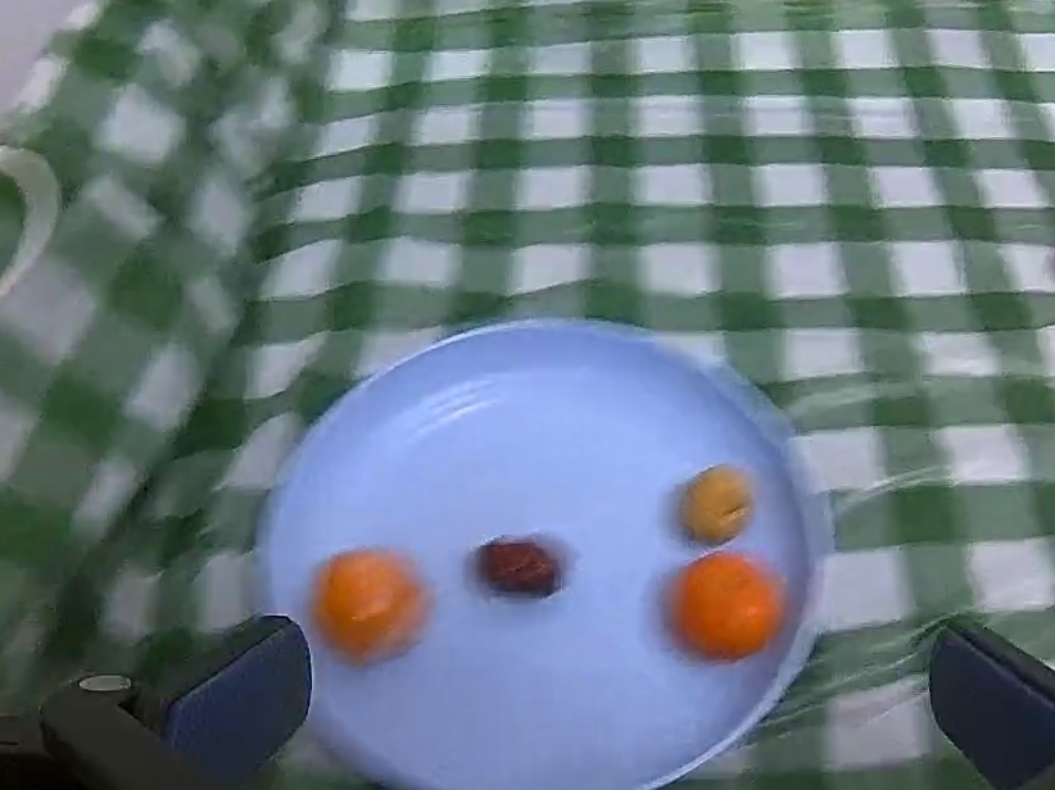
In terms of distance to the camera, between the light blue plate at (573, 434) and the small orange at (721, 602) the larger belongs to the light blue plate.
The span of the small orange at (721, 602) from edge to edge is 0.04 meters.
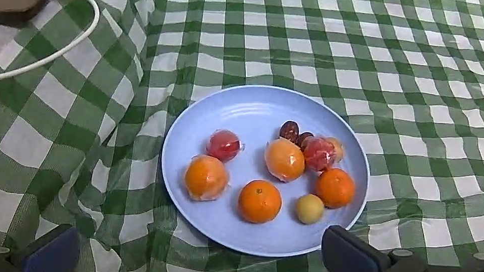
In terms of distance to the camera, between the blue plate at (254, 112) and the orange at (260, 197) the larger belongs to the blue plate.
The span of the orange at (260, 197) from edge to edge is 0.04 meters.
